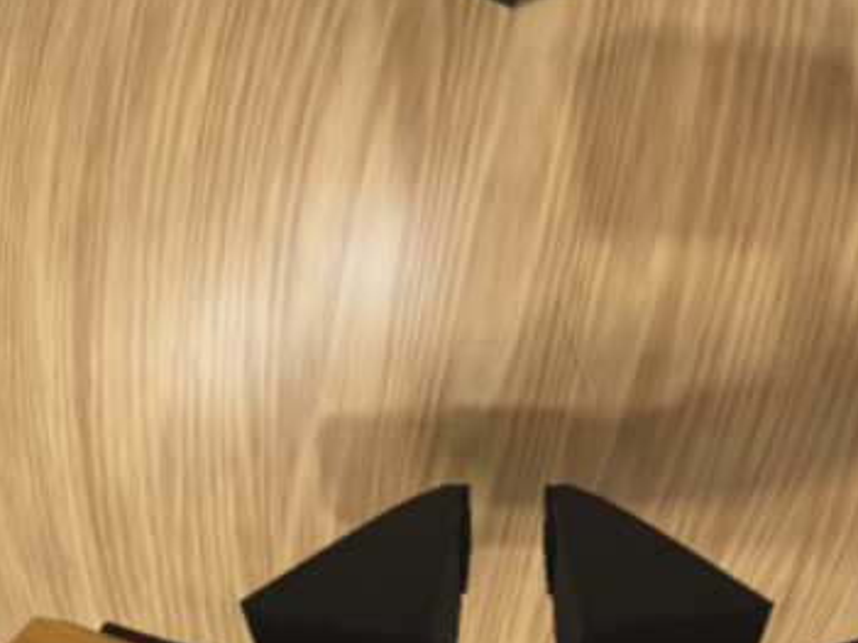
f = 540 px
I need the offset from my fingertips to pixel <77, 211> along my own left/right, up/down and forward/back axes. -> Left by 11.7 centimetres / up by 6.7 centimetres / forward by 1.8 centimetres
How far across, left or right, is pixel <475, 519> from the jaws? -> Left by 0.8 centimetres
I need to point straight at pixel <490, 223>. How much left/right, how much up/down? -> Left by 0.4 centimetres / up by 6.0 centimetres
